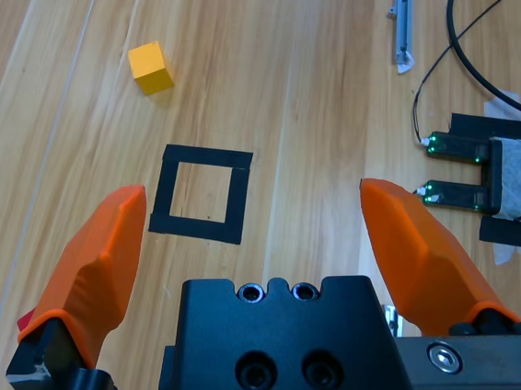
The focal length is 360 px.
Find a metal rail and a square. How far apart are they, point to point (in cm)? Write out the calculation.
Metal rail: pixel (404, 8), depth ≈ 40.9 cm
Square: pixel (204, 157), depth ≈ 41.0 cm
Difference in the image plane ≈ 28.4 cm
Depth difference = 41.0 - 40.9 = 0.1 cm
Straight-line distance = sqrt(difference in the image plane^2 + depth difference^2) = sqrt(28.4^2 + 0.1^2) = 28.4 cm
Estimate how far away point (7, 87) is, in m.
0.48
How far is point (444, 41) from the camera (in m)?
0.40
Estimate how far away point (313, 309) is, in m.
0.07
